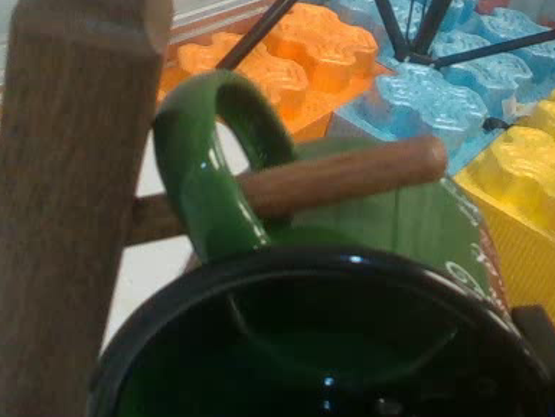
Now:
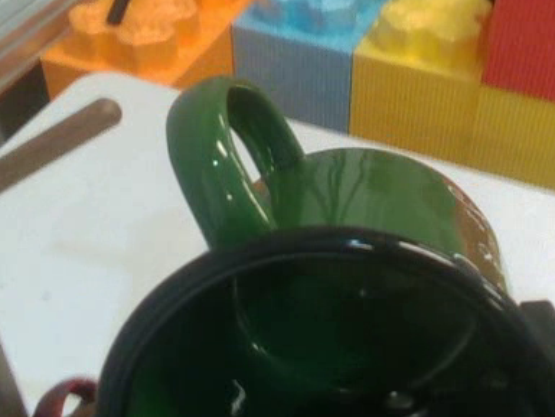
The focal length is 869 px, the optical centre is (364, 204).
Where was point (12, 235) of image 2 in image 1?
hidden
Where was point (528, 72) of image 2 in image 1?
out of view
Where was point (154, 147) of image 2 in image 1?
hidden
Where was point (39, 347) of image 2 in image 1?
hidden
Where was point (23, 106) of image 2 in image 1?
hidden
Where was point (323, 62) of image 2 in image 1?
hidden
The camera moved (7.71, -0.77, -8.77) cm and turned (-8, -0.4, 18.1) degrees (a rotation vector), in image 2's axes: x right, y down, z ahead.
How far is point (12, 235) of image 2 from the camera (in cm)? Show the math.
Same point in image 1: hidden, so can't triangulate
Estimated depth ≈ 62.5 cm
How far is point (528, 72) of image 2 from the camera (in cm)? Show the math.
Same point in image 1: out of view, so can't triangulate
Estimated depth ≈ 93.6 cm
